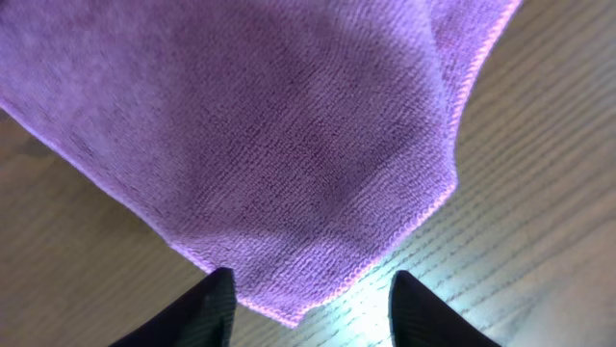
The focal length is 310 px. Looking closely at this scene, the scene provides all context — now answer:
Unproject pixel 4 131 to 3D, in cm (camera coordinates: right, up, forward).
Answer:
(-12.4, 1.7, 12.6)

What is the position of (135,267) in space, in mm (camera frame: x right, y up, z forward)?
(-75, -40, 133)

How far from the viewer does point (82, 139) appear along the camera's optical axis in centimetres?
12.5

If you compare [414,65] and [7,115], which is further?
[7,115]

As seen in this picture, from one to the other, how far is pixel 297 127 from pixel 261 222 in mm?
39

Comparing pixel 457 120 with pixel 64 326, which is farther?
pixel 64 326

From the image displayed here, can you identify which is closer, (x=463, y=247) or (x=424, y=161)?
(x=424, y=161)

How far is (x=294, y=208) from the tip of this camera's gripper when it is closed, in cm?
3.4

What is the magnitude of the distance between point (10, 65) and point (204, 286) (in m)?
0.124

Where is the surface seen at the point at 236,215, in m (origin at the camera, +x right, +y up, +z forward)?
(-0.029, -0.016, 0.123)

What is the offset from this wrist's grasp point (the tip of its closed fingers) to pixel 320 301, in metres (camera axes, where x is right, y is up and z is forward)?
(0.005, -0.017, 0.029)

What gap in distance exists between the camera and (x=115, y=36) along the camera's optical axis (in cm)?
12.0

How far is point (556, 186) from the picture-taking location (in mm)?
127

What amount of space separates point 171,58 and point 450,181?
11.2 centimetres

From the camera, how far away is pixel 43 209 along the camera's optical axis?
13.0cm

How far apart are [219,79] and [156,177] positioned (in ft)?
0.153

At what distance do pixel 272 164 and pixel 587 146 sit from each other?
126 millimetres

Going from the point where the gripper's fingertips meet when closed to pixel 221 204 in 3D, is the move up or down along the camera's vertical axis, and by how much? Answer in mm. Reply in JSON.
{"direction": "up", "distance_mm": 22}

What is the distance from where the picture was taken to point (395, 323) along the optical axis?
9.0 cm

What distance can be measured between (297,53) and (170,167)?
0.216 feet

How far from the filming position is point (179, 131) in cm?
12.2

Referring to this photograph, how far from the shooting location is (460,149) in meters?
0.125

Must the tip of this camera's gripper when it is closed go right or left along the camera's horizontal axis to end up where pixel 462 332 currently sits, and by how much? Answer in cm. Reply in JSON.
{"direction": "right", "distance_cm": 3.0}

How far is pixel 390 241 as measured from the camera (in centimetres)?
11.6

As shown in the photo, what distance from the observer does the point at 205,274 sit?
133 mm
